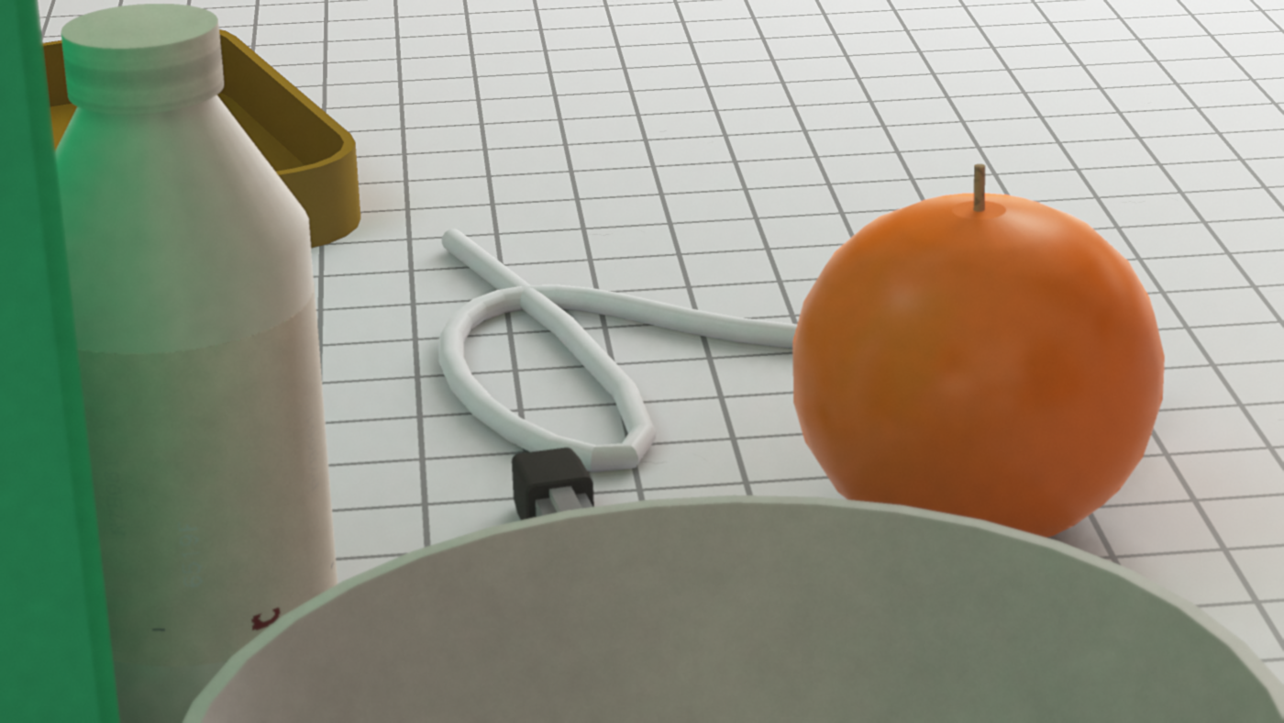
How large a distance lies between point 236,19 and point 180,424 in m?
0.52

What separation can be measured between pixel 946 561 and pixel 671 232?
0.33 meters

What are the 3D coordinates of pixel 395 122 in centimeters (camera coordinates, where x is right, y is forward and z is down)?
(-7.9, 94.9, -7.7)

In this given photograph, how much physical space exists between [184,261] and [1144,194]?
38.8cm

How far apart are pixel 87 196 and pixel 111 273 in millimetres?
16

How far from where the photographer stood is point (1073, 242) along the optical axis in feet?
2.08

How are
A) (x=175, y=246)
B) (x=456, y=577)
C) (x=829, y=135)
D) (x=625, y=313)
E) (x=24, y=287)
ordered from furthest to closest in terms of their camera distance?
1. (x=829, y=135)
2. (x=625, y=313)
3. (x=175, y=246)
4. (x=456, y=577)
5. (x=24, y=287)

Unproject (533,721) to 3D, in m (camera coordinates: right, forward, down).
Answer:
(-0.020, 0.529, 0.065)

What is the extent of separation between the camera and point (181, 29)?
56.4 cm

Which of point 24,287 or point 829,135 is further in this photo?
point 829,135

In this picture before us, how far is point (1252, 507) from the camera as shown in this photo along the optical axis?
0.67m

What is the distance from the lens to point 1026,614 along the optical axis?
520 millimetres

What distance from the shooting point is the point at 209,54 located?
22.21 inches

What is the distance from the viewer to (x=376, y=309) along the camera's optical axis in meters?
0.80

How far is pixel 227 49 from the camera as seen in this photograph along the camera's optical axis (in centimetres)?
96.0

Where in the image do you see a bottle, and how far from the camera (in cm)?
(188, 356), 56.4 cm

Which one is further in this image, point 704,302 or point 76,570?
point 704,302

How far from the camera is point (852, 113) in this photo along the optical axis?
0.94 meters
